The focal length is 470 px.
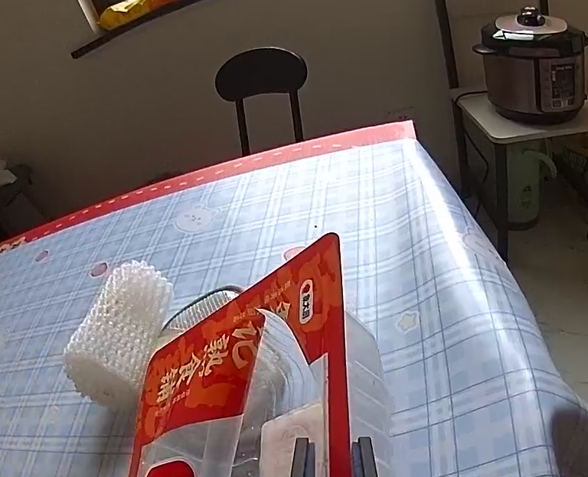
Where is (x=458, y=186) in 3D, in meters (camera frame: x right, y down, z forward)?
(0.569, -0.199, 1.587)

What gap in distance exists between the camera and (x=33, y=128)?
1366 millimetres

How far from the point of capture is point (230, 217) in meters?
0.532

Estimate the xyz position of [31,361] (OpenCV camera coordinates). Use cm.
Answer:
(-30.0, 12.5, 46.0)

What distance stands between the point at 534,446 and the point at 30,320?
1.857 ft

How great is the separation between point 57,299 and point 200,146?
100.2 cm

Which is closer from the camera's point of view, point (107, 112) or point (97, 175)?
point (107, 112)

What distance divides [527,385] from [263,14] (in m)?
1.268

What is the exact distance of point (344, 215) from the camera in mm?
464

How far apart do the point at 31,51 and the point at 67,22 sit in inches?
6.03

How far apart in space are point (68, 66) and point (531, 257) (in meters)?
1.520

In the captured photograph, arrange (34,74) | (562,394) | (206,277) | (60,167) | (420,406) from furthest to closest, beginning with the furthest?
(60,167), (34,74), (206,277), (420,406), (562,394)

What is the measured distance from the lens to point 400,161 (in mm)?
503

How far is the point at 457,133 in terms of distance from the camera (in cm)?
147.7

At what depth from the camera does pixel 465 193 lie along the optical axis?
1568 mm

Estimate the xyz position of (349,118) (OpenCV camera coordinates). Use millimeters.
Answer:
(169, -384, 1458)

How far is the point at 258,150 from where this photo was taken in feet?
4.903

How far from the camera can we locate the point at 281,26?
1266 mm

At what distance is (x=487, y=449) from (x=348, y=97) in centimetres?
132.4

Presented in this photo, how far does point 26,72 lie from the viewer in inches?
49.61

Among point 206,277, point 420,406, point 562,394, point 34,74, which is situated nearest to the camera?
point 562,394

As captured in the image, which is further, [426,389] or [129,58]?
[129,58]

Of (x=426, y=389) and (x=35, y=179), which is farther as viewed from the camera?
(x=35, y=179)
